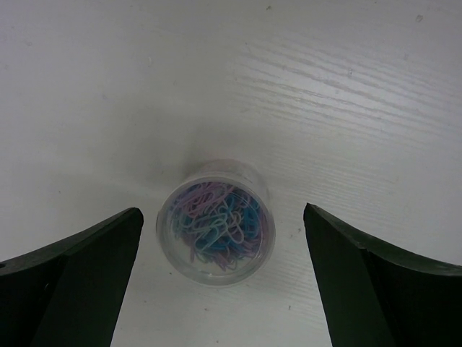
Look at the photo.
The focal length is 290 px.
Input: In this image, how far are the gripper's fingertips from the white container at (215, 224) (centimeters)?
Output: 0.8 cm
